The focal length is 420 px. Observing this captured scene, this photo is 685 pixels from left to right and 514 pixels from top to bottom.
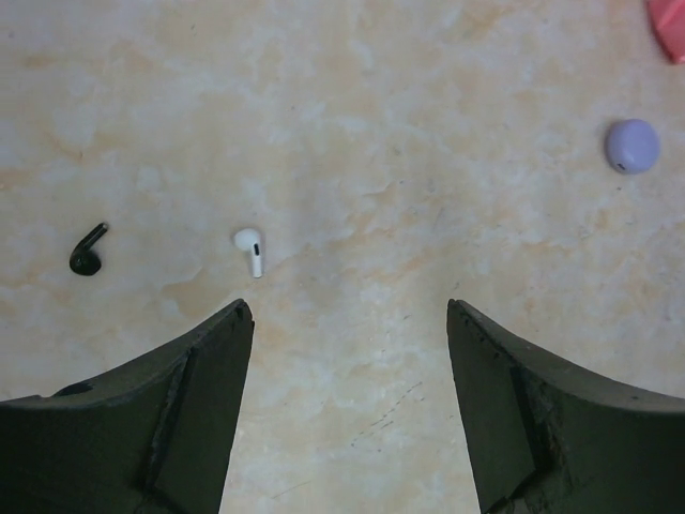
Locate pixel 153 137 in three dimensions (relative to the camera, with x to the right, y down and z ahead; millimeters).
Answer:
(-124, -77, 266)

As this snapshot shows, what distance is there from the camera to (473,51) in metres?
0.343

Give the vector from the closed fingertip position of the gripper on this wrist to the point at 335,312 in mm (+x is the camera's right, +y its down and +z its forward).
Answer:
(-10, 19, 147)

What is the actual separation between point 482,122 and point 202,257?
24.3 cm

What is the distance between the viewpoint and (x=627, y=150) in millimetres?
365

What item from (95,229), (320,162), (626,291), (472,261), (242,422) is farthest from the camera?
(626,291)

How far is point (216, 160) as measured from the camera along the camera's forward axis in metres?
0.277

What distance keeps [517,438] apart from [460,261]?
0.251 metres

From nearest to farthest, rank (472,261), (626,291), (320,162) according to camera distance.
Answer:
(320,162) → (472,261) → (626,291)

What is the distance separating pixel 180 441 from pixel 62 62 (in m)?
0.267

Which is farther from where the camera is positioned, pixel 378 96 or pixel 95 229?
pixel 378 96

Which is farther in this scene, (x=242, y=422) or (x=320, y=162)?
(x=320, y=162)

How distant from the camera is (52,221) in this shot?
9.69 inches

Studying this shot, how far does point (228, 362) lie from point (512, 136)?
31.6 centimetres

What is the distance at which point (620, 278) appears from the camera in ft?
1.239

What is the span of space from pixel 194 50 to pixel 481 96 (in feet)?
0.730

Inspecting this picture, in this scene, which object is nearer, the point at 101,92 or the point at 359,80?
the point at 101,92

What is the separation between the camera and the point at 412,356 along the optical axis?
1.023 feet

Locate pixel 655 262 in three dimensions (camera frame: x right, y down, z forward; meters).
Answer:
(0.292, 0.005, 0.392)

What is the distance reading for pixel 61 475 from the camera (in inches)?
2.23

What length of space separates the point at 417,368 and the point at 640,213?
26.7 centimetres

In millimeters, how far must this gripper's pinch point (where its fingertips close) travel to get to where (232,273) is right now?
149

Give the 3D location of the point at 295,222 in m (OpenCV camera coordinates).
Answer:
(-0.036, -0.025, 0.291)

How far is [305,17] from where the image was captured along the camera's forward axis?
301mm

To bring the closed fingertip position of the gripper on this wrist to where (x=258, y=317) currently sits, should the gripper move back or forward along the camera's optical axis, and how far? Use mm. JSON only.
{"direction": "forward", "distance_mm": 130}

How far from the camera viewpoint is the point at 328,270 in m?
0.296

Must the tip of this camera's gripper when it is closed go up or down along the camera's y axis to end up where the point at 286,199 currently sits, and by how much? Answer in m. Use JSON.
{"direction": "up", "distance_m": 0.059}
